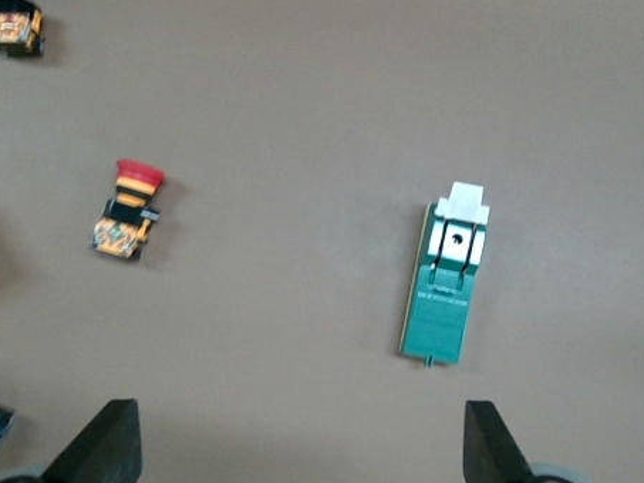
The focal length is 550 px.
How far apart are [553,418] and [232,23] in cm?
42.3

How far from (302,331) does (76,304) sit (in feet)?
0.603

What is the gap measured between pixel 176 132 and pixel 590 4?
0.379 meters

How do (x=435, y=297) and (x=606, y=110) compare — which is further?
(x=606, y=110)

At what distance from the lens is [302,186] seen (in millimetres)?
458

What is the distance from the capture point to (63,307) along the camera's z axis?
0.453 m

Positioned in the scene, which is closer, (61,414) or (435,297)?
(435,297)

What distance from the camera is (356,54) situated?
18.58 inches

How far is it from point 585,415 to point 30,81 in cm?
53.6

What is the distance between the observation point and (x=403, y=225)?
45.0 cm

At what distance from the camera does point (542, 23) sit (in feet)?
1.540

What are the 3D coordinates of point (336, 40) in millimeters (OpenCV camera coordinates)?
(13, -175, 475)

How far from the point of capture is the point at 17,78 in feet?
1.581

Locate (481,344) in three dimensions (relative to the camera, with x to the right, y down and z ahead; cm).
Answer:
(12.7, 8.2, 43.3)

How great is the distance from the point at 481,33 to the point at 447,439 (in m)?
0.341

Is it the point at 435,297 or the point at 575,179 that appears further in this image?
the point at 575,179

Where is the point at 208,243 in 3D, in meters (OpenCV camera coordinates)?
(-0.092, 0.002, 0.455)

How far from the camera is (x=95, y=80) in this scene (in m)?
0.479

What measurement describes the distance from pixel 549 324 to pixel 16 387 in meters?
0.426

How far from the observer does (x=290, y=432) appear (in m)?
0.431

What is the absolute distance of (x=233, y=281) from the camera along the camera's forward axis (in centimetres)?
44.9
